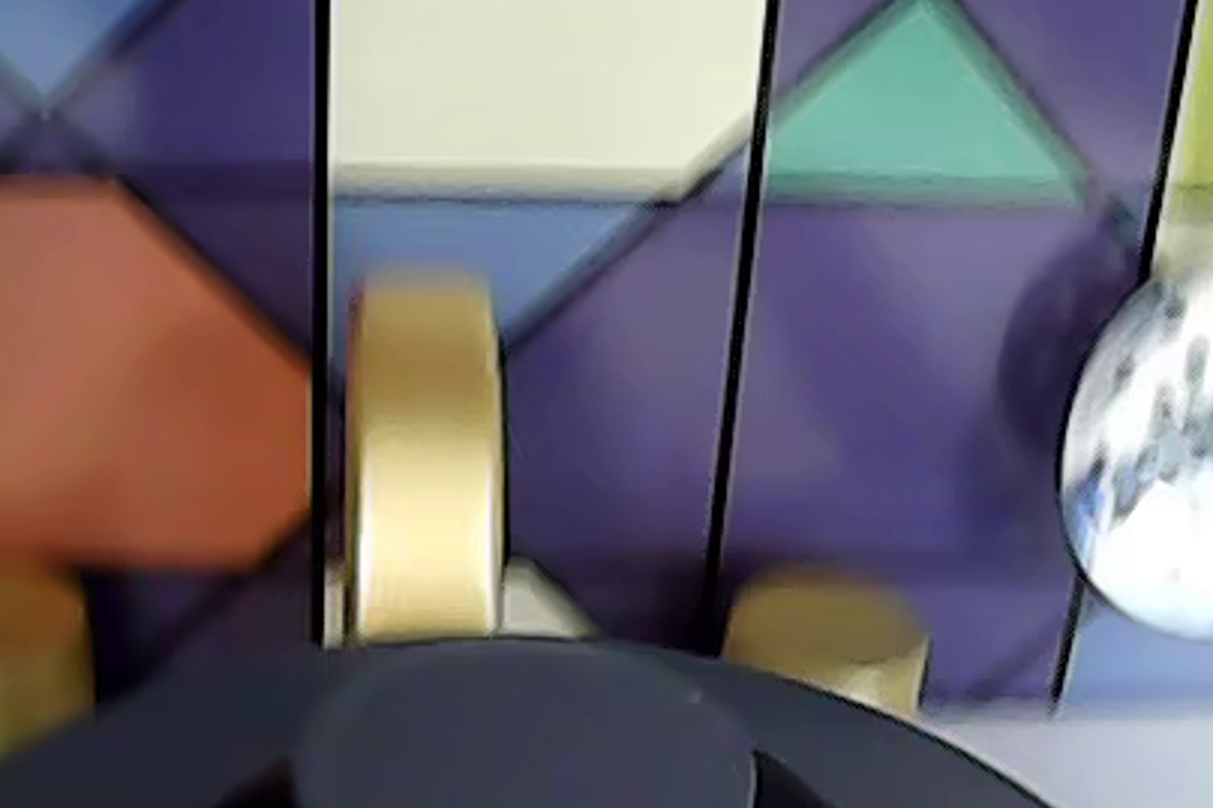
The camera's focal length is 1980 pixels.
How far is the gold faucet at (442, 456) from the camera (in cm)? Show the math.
True size ≈ 1.5 cm
Edges: (346, 456), (502, 456)
Apparent size = 502 - 346 = 156 px
Distance from the camera = focal length * true size / apparent size = 1980 * 1.5 / 156 = 19.0 cm
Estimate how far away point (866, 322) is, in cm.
27.2
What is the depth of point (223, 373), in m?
0.27
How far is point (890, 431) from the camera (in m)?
0.28
